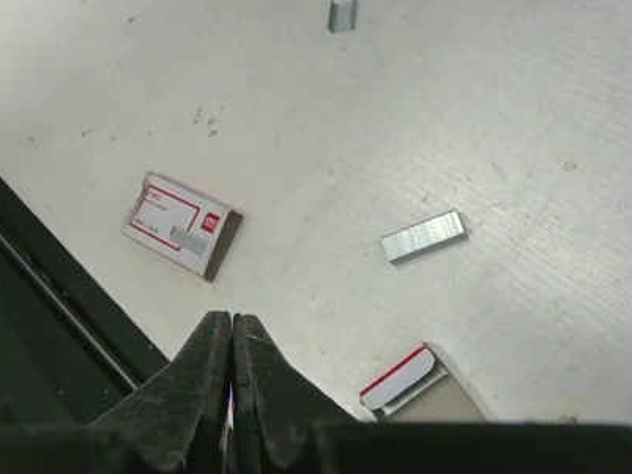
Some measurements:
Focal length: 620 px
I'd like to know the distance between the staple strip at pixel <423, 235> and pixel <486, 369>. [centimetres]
The 3D distance between the staple strip at pixel <423, 235> and pixel <486, 369> comes to 6.4 centimetres.
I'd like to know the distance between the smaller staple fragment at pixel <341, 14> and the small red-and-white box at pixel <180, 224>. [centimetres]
The 3D distance between the smaller staple fragment at pixel <341, 14> and the small red-and-white box at pixel <180, 224> comes to 14.2 centimetres.
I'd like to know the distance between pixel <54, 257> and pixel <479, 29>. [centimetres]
The 3D distance between pixel <54, 257> and pixel <479, 29> comes to 28.1 centimetres.
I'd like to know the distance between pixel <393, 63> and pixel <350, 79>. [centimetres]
The 3D distance between pixel <393, 63> and pixel <350, 79> comes to 2.3 centimetres.
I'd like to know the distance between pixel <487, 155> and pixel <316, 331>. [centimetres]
The 3D distance between pixel <487, 155> and pixel <316, 331> comes to 11.4 centimetres.
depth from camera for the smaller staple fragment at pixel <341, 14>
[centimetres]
The range from the camera to the smaller staple fragment at pixel <341, 14> is 33.7 centimetres.
